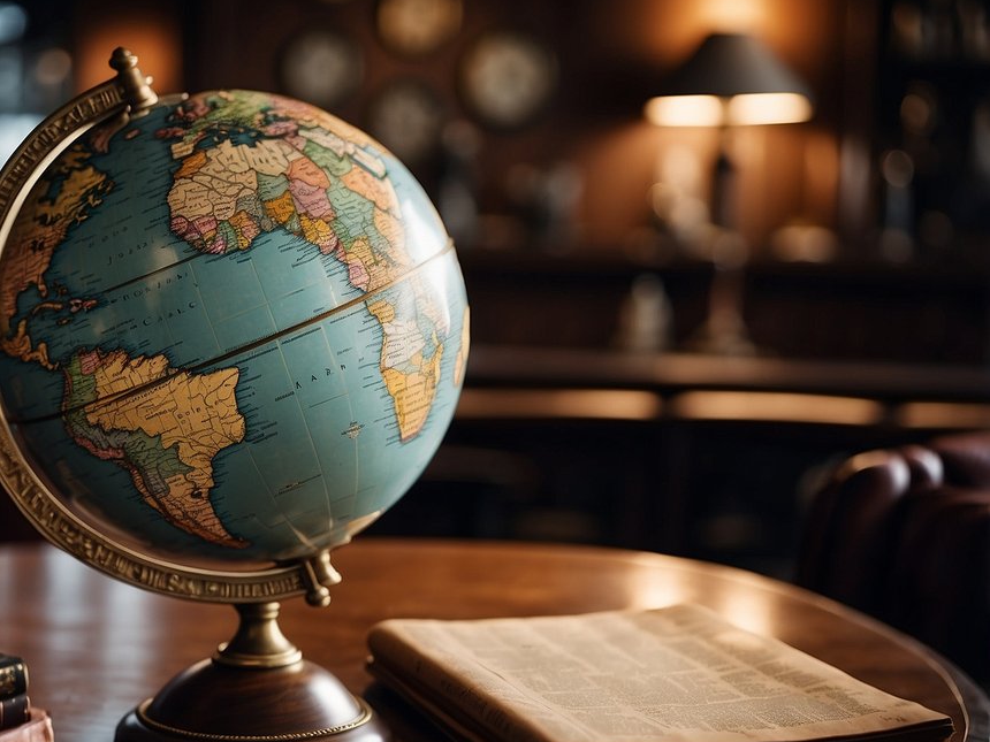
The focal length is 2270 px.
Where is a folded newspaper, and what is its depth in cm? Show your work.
Pixel: (649, 704)
Opposite edges: (373, 671), (947, 737)
Span in the image = √((947 − 373)² + (737 − 671)²) = 578 px
True span ≈ 31.5 cm
Depth = focal length × true span / span in the image = 2270 × 31.5 / 578 = 123.7 cm
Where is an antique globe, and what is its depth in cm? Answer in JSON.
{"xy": [212, 377], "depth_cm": 116.9}
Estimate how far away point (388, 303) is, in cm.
120.3
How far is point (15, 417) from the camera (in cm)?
122.6
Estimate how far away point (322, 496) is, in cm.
121.9
